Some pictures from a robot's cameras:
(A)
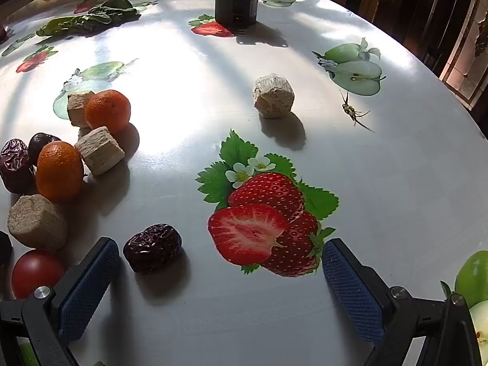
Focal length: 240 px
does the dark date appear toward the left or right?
left
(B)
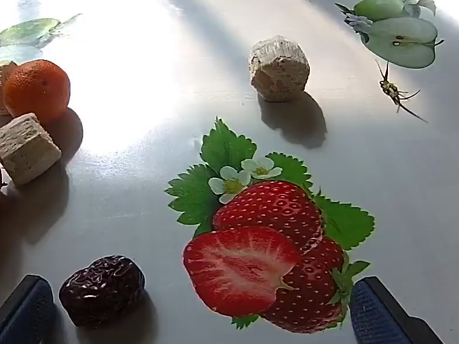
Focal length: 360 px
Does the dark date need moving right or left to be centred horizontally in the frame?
right
